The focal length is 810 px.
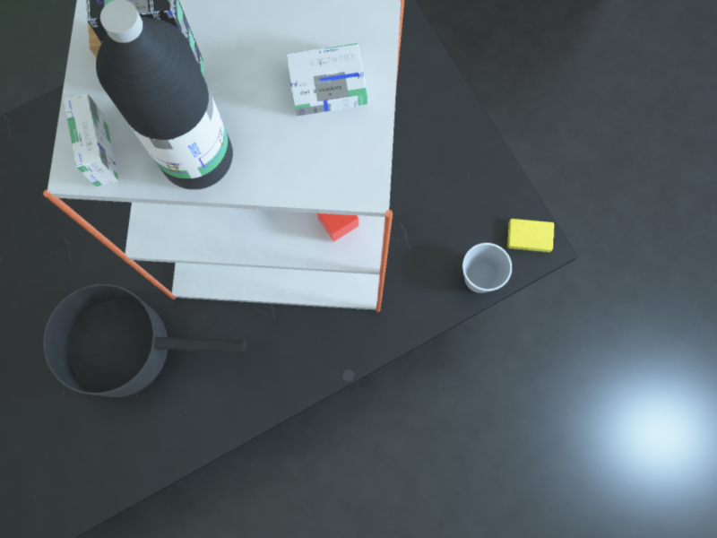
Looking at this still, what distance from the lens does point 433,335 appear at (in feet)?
5.133

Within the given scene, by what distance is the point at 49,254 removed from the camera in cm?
160.4

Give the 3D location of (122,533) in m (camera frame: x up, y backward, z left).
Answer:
(-0.709, -2.161, 0.632)

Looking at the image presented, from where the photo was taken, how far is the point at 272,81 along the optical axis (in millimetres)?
978

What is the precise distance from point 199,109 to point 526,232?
93.6 centimetres

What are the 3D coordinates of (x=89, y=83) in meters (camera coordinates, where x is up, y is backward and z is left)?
(0.224, -0.978, 0.326)

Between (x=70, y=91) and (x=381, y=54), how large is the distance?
379 millimetres

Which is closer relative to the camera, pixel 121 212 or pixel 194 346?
pixel 194 346

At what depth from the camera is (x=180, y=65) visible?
2.349 ft

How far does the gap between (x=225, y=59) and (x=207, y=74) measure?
0.029m

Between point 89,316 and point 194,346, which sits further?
point 89,316

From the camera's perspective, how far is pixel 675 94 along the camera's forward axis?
7.989ft

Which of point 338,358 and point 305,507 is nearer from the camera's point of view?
point 338,358

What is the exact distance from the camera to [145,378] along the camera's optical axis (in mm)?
1493

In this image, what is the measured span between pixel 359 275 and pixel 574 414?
3.154 feet

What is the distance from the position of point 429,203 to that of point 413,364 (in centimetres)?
75.0

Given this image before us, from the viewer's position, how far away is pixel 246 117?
0.968 m

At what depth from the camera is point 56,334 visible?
4.907 feet

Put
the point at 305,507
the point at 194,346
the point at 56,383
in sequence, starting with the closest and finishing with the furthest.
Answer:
1. the point at 194,346
2. the point at 56,383
3. the point at 305,507

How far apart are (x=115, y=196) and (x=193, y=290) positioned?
0.637 meters

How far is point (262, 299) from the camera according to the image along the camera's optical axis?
5.135 feet

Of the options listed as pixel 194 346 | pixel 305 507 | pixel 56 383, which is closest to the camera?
pixel 194 346

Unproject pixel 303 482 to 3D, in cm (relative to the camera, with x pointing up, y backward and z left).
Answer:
(-57.9, -218.9, 14.9)
